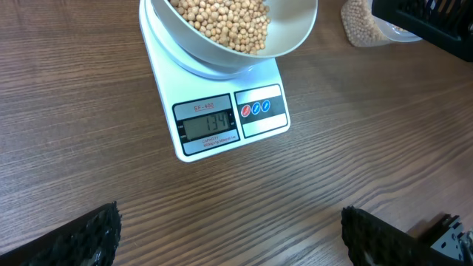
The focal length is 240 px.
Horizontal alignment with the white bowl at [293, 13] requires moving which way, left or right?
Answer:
Right
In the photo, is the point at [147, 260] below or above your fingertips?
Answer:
Below
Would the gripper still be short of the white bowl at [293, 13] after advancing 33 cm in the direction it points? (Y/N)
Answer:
N
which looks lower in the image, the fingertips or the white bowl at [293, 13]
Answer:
The fingertips
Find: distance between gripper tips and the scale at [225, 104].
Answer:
~187 mm
